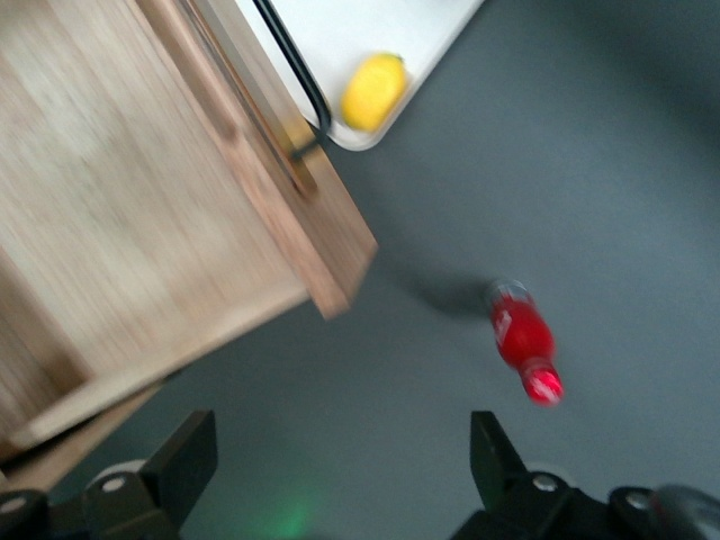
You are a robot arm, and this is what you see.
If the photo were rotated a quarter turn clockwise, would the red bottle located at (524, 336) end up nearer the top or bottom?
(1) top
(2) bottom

2

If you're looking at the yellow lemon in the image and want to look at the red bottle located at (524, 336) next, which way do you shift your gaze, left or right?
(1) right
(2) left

1

